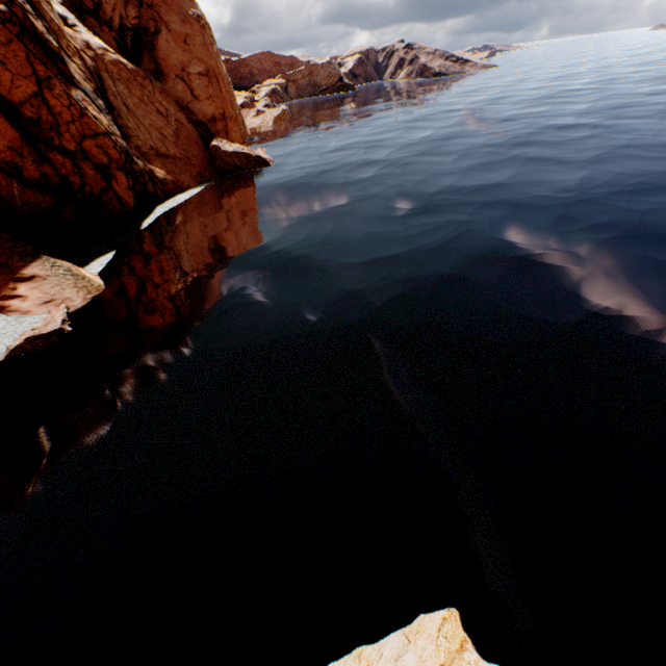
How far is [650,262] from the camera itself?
41.7 ft

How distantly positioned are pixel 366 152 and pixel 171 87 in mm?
20475

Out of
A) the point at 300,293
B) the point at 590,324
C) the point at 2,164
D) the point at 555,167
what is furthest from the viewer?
the point at 555,167

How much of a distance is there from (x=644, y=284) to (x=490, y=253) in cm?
528

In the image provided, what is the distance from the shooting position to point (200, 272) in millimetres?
16219

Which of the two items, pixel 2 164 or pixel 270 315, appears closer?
pixel 270 315

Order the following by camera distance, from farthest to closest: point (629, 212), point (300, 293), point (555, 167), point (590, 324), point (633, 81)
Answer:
point (633, 81) → point (555, 167) → point (629, 212) → point (300, 293) → point (590, 324)

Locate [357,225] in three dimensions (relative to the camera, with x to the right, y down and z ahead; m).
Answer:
(1.37, -6.04, 18.67)

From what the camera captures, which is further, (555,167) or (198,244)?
(555,167)

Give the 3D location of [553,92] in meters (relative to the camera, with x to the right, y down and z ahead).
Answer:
(33.60, -36.78, 50.84)

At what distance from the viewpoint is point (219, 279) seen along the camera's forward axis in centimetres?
1541

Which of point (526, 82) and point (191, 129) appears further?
point (526, 82)

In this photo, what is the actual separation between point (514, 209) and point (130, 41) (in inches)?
1439

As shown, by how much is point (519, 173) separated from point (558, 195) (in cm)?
489

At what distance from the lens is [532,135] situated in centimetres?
3055

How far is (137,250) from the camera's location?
63.1 feet

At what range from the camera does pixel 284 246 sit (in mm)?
17516

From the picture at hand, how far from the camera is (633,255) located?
13234 millimetres

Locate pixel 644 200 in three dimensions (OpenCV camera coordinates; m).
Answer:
(16.04, -6.83, 17.14)

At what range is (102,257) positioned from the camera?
18.6 m

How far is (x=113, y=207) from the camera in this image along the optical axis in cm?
2241

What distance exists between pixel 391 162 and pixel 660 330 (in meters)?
23.9

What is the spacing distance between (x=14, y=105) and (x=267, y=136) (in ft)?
112
